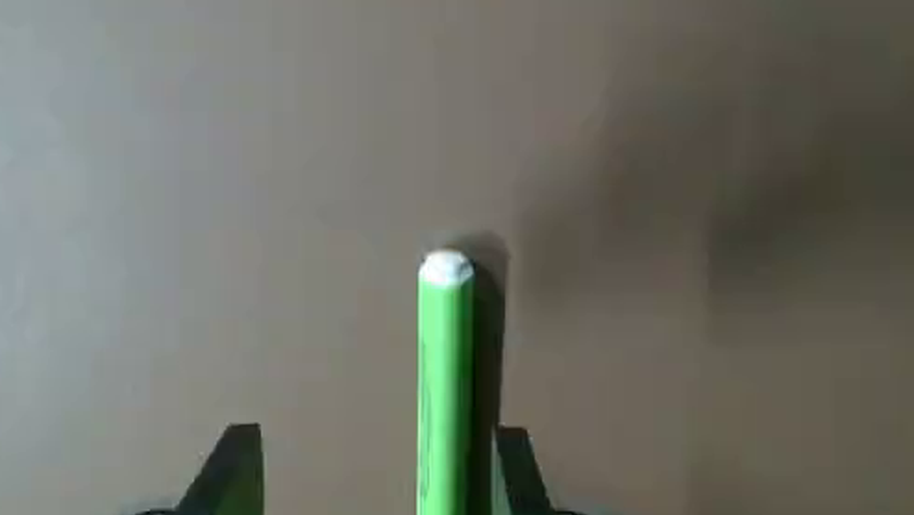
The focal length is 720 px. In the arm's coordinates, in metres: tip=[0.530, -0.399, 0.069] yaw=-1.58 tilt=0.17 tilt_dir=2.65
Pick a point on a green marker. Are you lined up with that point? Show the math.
Green marker: at (446, 423)
Where the gripper would land: (407, 331)
Offset right in the picture ≈ 0.012 m
Offset up in the picture ≈ -0.025 m
Picture right, in the arm's axes = (cos(yaw), sin(yaw)) = (cos(-1.58), sin(-1.58)) = (-0.009, -1.000)
Picture up, in the arm's axes = (-sin(yaw), cos(yaw)) = (1.000, -0.009)
Move = offset right × picture right + offset up × picture up = 0.012 × (-0.009, -1.000) + (-0.025) × (1.000, -0.009) = (-0.025, -0.012) m
Goal = tip + move = (0.530, -0.399) + (-0.025, -0.012) = (0.505, -0.411) m
Distance to move = √((-0.025)² + (-0.012)²) = 0.028 m
Lined up (within 0.02 m)? 0.028 ≥ 0.02, so no
